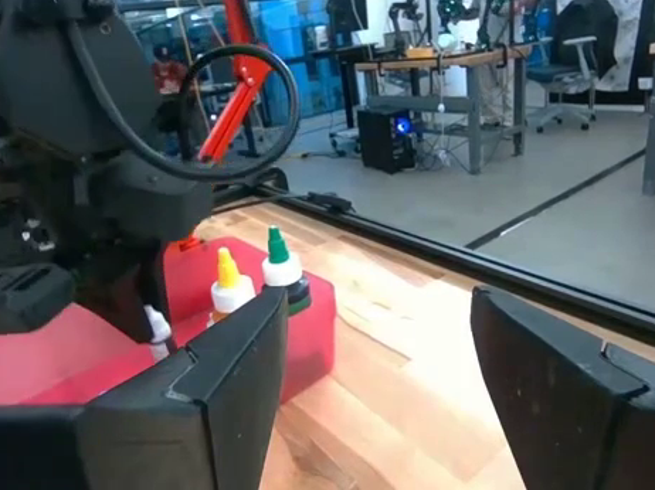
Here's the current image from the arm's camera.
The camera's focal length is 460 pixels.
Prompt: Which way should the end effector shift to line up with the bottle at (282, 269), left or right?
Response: left

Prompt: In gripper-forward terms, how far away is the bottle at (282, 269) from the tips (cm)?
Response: 19.4

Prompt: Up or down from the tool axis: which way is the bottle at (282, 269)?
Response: down

